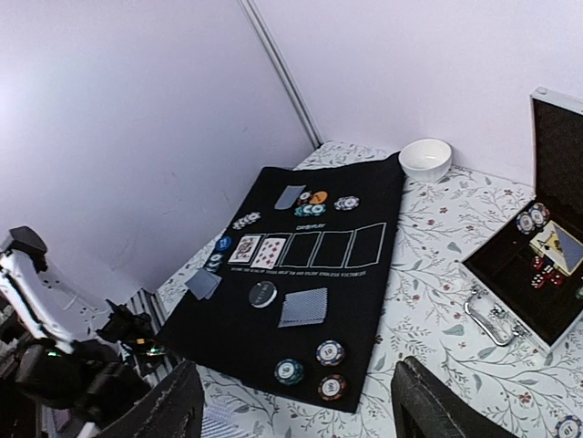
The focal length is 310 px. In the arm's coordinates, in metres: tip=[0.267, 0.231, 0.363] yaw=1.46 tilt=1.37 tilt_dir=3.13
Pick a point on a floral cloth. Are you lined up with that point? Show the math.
Floral cloth: at (525, 391)
Spot straight below the gripper: below the image
Gap right in the image: about 0.162 m
Gap up in the image: about 0.039 m
Image right, in the arm's axes = (cos(yaw), sin(yaw)) = (cos(1.46), sin(1.46)) = (0.111, 0.994)
Image up, in the arm's axes = (-sin(yaw), cos(yaw)) = (-0.994, 0.111)
Move = gap right * image right + gap up * image up = 0.162 * (0.111, 0.994) + 0.039 * (-0.994, 0.111) = (-0.021, 0.165) m
New position = tip + move = (0.267, 0.231) + (-0.021, 0.165) = (0.246, 0.396) m
Length of the move = sqrt((-0.021)^2 + 0.165^2) = 0.166 m
Lined up (within 0.02 m)? 0.166 >= 0.02, so no
